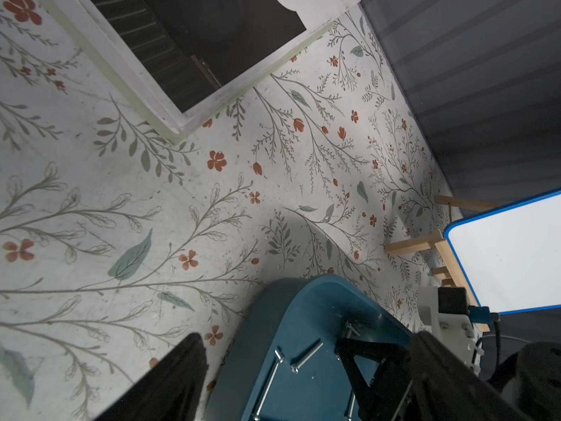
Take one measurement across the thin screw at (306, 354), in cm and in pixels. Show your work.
Real size: about 4.0 cm
Opposite edges: (292, 370), (320, 340)
Size in pixels = sqrt((320 - 292)^2 + (370 - 340)^2) = 41 px
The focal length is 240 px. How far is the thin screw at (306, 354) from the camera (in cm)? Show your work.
Depth = focal length * real size / size in pixels = 240 * 4.0 / 41 = 23.4 cm
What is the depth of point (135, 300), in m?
0.160
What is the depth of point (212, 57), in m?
0.161
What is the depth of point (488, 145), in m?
0.475
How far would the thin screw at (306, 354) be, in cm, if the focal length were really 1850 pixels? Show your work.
Depth = focal length * real size / size in pixels = 1850 * 4.0 / 41 = 180.5 cm
